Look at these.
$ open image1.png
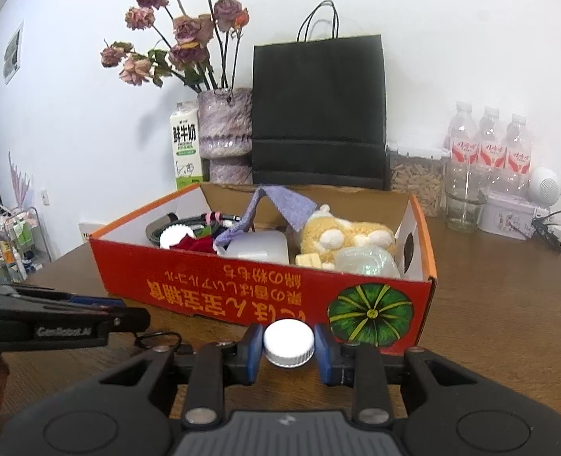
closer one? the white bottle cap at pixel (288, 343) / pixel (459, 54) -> Depth-wise, of the white bottle cap at pixel (288, 343) and pixel (459, 54), the nearer is the white bottle cap at pixel (288, 343).
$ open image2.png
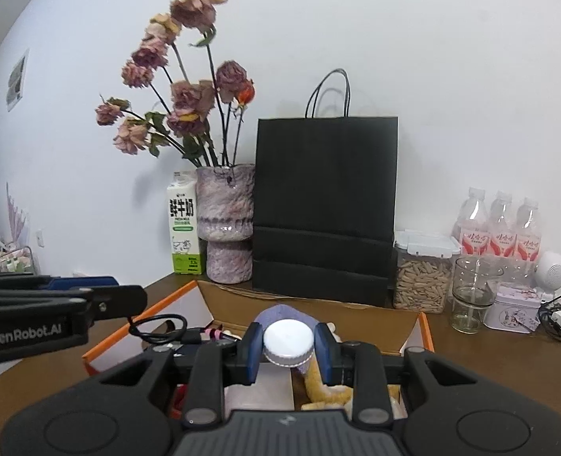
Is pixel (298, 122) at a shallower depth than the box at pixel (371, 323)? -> No
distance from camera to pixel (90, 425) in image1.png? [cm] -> The camera sees pixel (90, 425) in image1.png at a depth of 4.1 cm.
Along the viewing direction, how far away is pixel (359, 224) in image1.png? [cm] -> The range from the camera to pixel (359, 224) in image1.png is 30.7 cm.
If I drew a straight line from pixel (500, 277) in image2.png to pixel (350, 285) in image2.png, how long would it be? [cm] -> The estimated distance from pixel (350, 285) in image2.png to pixel (500, 277) in image2.png is 28.5 cm.
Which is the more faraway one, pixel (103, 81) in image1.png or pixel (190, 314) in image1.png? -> Seen from the camera, of pixel (103, 81) in image1.png and pixel (190, 314) in image1.png the further one is pixel (103, 81) in image1.png.
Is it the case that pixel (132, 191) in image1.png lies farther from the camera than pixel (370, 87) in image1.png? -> Yes
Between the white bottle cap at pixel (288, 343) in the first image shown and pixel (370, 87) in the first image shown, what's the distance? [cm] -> A string stretched from the white bottle cap at pixel (288, 343) in the first image shown to pixel (370, 87) in the first image shown would measure 45.7 cm.
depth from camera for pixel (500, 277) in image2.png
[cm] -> Pixel (500, 277) in image2.png is at a depth of 41.5 cm.
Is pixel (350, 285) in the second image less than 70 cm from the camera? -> Yes
